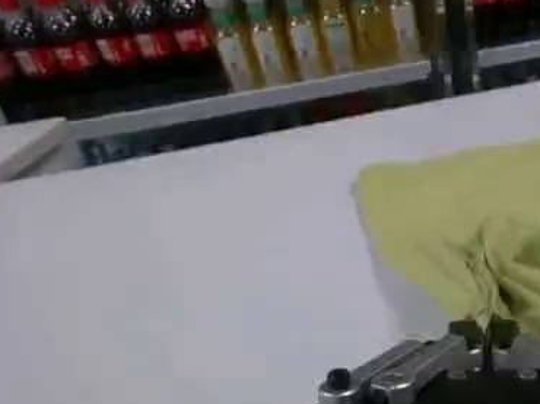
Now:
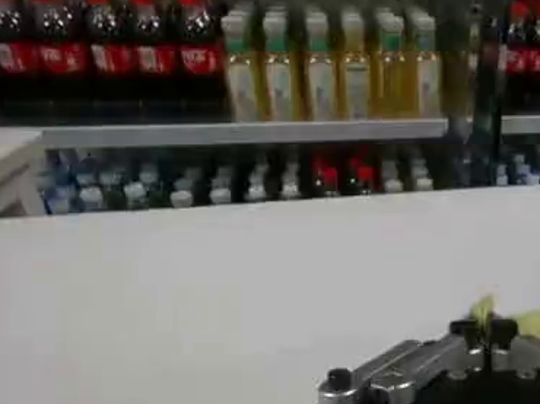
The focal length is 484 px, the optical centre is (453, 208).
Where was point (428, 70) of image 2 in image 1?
[402, 16]
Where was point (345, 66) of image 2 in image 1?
[324, 24]
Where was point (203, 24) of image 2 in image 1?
[189, 5]
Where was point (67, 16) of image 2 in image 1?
[71, 18]
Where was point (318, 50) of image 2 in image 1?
[297, 12]
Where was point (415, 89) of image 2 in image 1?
[393, 36]
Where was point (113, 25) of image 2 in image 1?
[111, 19]
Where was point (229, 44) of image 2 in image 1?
[216, 20]
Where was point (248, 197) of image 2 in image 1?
hidden
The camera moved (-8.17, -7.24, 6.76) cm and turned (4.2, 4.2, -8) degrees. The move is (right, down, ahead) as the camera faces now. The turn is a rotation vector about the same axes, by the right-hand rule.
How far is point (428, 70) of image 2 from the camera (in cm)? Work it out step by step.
Match in image 1: (402, 16)
Lens distortion: small
With the camera's turn undone = (402, 16) rotated by (-4.2, -4.2, 8) degrees = (392, 47)
Disparity in x = 392 - 428 = -36 px
Pixels from centre = 392 - 453 = -61 px
Depth = (focal length × move right - pixels from centre × move ahead) / disparity = (484 × (-8.17) - (-61) × 6.76) / (-36) = (-3954.28 - (-412.36)) / (-36) = -3541.92 / (-36) = 98.4 cm
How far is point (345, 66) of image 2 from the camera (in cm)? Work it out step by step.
Match in image 1: (324, 24)
Lens distortion: small
With the camera's turn undone = (324, 24) rotated by (-4.2, -4.2, 8) degrees = (314, 42)
Disparity in x = 314 - 345 = -31 px
Pixels from centre = 314 - 453 = -139 px
Depth = (focal length × move right - pixels from centre × move ahead) / disparity = (484 × (-8.17) - (-139) × 6.76) / (-31) = (-3954.28 - (-939.64)) / (-31) = -3014.64 / (-31) = 97.2 cm
